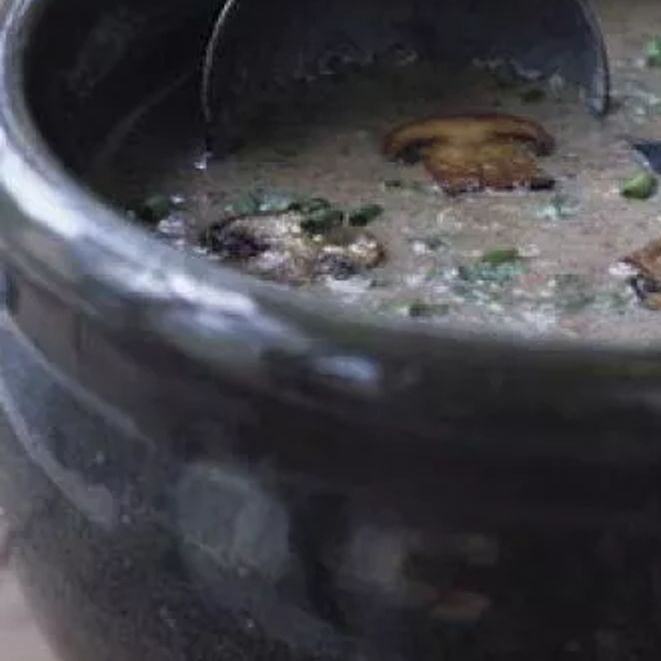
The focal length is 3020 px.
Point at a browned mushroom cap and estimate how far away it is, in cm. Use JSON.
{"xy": [475, 151], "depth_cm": 64.6}
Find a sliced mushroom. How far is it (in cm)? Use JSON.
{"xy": [291, 247], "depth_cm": 60.0}
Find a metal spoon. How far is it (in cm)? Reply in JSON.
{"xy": [397, 7], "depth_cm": 68.1}
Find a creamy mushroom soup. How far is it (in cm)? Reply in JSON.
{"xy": [623, 229], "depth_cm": 61.3}
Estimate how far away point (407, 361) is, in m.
0.475
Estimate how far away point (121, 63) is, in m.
0.635
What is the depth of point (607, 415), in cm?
47.1
